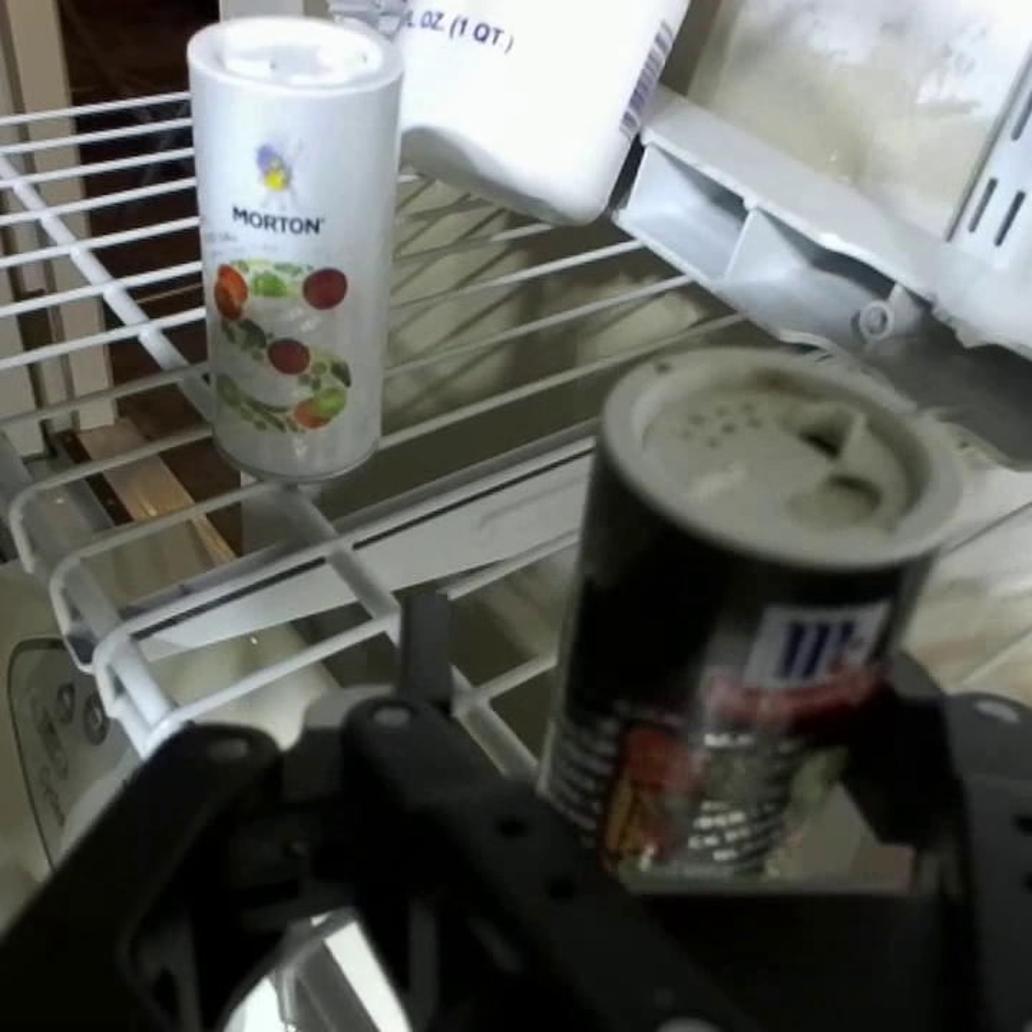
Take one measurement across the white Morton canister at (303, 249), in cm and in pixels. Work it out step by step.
Physical span ≈ 3.9 cm
Edge pixels: (202, 249), (390, 249)
Span in pixels = 390 - 202 = 188 px
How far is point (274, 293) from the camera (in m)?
0.214
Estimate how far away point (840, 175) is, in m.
0.411
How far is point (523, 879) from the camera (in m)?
0.088
